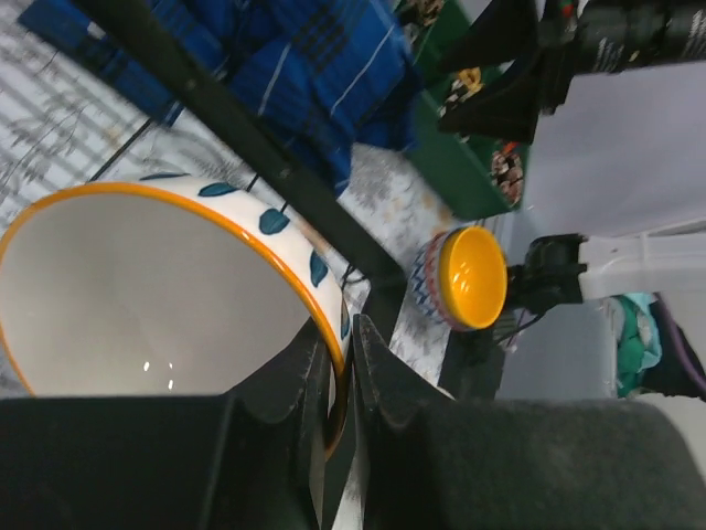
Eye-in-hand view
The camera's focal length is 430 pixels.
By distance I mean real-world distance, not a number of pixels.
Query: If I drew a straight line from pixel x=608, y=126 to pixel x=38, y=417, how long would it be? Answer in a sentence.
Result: Measured point to point, pixel x=608, y=126 and pixel x=38, y=417 are 829 mm apart.
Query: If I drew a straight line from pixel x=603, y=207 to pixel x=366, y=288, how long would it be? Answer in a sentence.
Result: Measured point to point, pixel x=603, y=207 and pixel x=366, y=288 are 588 mm apart.
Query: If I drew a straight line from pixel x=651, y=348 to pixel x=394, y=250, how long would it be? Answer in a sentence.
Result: Measured point to point, pixel x=651, y=348 and pixel x=394, y=250 are 956 mm apart.
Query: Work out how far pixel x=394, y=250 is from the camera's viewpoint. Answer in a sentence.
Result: Pixel x=394, y=250 is at a depth of 523 mm.
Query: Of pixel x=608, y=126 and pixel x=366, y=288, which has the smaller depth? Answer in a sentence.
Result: Looking at pixel x=608, y=126 and pixel x=366, y=288, what sits nearer the lens is pixel x=366, y=288.
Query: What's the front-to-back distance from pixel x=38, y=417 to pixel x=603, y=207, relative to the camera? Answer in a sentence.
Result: Pixel x=603, y=207 sits deeper in the scene than pixel x=38, y=417, by 776 mm.
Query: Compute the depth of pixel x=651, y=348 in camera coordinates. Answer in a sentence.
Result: The image puts pixel x=651, y=348 at a depth of 1099 mm.
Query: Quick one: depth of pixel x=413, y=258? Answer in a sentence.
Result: The distance from the camera to pixel x=413, y=258 is 544 mm.
